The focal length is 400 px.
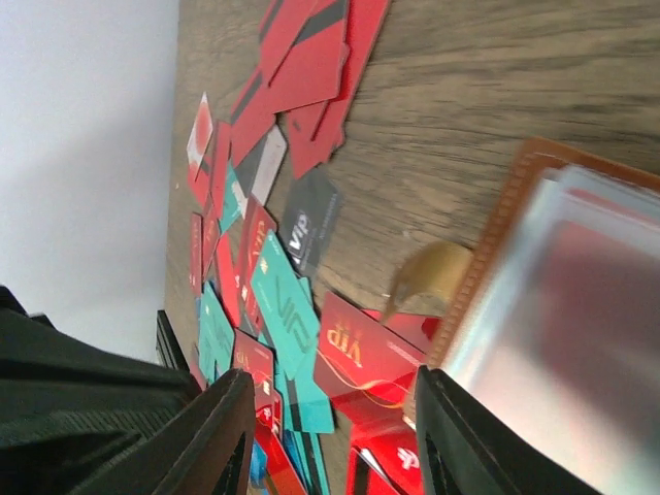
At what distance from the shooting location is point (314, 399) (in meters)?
0.224

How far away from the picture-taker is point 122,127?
22.79 inches

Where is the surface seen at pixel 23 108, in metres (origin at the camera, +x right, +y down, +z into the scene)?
(-0.397, -0.181, 0.519)

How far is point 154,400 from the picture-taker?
0.400ft

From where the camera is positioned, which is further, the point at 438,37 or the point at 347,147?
the point at 347,147

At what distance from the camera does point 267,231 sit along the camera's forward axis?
0.278 meters

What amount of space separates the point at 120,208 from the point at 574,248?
2.120 feet

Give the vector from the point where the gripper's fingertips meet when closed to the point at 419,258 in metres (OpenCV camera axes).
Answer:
(0.027, -0.031, 0.031)

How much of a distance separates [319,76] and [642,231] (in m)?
0.172

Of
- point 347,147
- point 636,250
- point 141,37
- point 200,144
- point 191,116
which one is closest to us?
point 636,250

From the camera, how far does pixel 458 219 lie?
5.55 inches

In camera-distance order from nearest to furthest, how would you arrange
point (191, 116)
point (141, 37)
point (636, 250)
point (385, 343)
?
point (636, 250), point (385, 343), point (191, 116), point (141, 37)

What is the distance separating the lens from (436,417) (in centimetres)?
8.2

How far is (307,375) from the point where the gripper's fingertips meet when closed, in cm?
14.0

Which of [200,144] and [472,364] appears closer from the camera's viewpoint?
[472,364]

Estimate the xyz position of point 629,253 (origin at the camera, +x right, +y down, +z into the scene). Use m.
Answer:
(0.064, 0.001, 0.084)

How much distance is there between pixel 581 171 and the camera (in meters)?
0.092

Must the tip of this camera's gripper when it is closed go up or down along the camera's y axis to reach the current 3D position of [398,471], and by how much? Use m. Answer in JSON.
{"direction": "down", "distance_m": 0.059}

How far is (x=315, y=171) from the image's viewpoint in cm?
22.5

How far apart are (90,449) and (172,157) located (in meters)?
0.486

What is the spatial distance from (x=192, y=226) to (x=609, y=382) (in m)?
0.437

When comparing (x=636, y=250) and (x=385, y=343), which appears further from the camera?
(x=385, y=343)

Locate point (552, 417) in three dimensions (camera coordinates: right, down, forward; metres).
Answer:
(0.055, 0.042, 0.098)

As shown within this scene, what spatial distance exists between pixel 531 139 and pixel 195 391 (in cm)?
12.3

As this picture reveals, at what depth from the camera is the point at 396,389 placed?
0.549 feet

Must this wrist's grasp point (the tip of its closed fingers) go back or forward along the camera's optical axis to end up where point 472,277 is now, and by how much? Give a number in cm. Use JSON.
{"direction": "forward", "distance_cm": 2.0}

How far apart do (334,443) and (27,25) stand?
604 millimetres
